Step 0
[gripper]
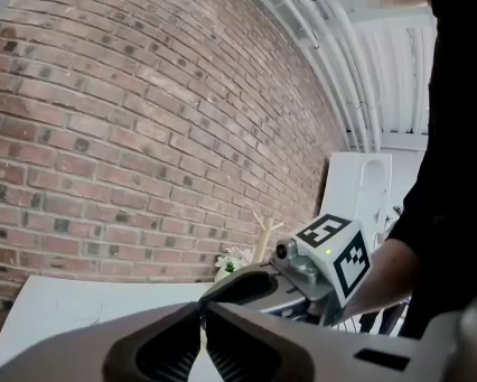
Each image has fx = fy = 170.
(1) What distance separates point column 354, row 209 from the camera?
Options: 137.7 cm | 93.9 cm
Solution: 137.7 cm
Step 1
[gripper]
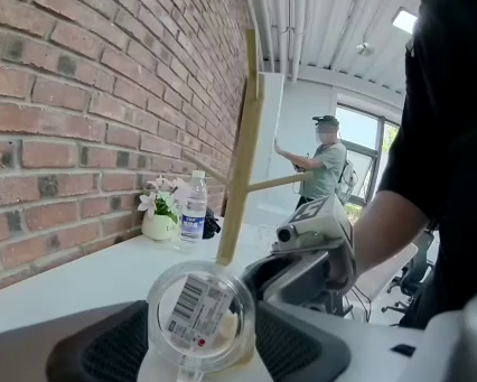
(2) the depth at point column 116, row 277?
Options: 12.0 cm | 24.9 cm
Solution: 24.9 cm
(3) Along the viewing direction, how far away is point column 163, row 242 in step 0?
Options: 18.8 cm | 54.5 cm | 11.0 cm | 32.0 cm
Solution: 54.5 cm
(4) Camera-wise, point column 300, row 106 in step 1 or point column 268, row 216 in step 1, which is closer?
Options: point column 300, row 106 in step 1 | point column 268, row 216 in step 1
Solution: point column 268, row 216 in step 1
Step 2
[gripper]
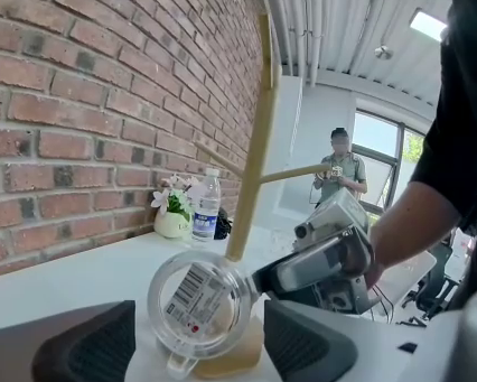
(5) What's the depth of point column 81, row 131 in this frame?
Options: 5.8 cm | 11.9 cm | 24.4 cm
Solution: 24.4 cm
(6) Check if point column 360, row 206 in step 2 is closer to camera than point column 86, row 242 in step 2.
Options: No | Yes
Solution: Yes
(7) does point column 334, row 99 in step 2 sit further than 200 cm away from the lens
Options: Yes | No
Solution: Yes
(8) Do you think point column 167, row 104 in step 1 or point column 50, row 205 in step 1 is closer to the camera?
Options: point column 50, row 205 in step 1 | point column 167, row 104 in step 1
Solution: point column 50, row 205 in step 1
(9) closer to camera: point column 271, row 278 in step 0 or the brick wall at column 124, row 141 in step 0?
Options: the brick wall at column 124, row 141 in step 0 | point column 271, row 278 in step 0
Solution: point column 271, row 278 in step 0
